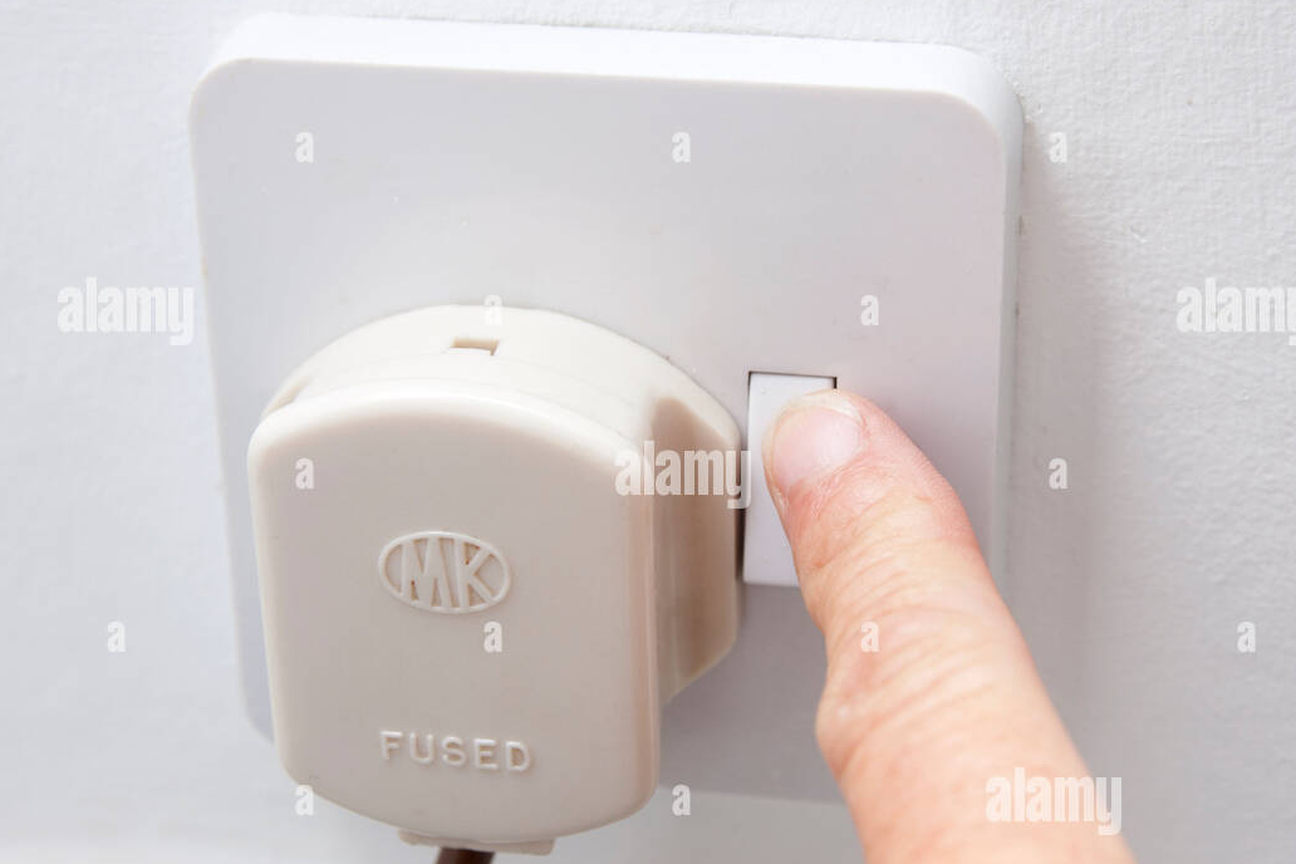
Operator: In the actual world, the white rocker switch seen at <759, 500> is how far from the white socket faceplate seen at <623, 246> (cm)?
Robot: 3.0 cm
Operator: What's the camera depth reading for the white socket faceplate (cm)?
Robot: 23.7 cm
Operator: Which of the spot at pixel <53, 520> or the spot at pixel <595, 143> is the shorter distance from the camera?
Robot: the spot at pixel <595, 143>
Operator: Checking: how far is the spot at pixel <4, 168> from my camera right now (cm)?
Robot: 25.5 cm
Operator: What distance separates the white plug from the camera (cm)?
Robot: 23.2 cm
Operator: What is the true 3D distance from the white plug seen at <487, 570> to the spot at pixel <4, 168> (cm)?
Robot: 7.3 cm
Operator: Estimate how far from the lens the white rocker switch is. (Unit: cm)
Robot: 24.4 cm
